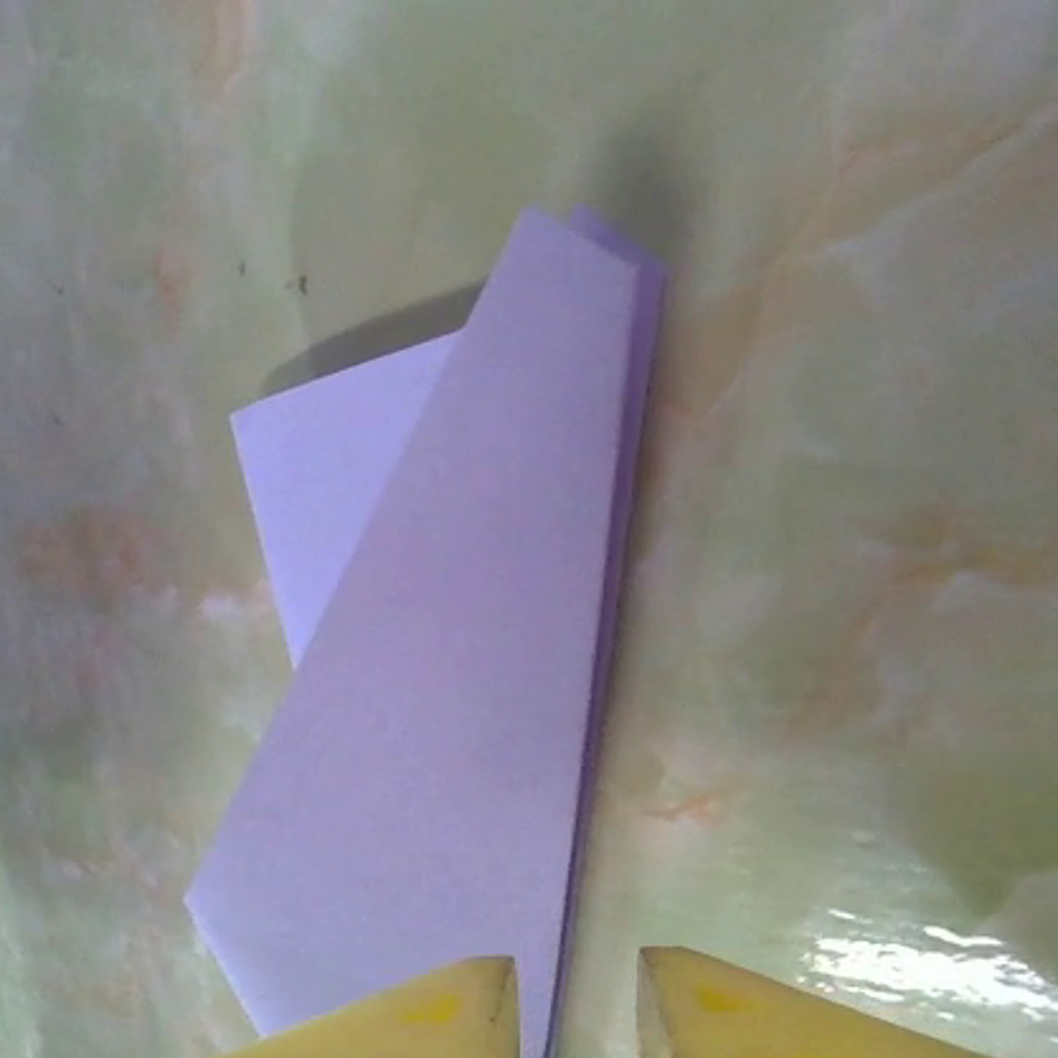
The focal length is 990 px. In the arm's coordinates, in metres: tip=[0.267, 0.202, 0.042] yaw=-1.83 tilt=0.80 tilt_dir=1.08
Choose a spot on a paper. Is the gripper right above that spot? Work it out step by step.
Paper: pixel (394, 838)
Where the gripper would land: (758, 875)
Gap right in the picture ~ -0.055 m
Gap up in the picture ~ -0.010 m (measured parallel to the ground, though from here the point appears above the landing spot)
Picture right, in the arm's axes = (cos(yaw), sin(yaw)) = (cos(-1.83), sin(-1.83)) = (-0.256, -0.967)
Picture up, in the arm's axes = (-sin(yaw), cos(yaw)) = (0.967, -0.256)
Move = gap right * picture right + gap up * picture up = -0.055 * (-0.256, -0.967) + (-0.010) * (0.967, -0.256) = (0.004, 0.056) m
New position = tip + move = (0.267, 0.202) + (0.004, 0.056) = (0.271, 0.258) m
Distance to move = sqrt(0.004**2 + 0.056**2) = 0.056 m
Lined up (within 0.02 m)? 0.056 >= 0.02, so no
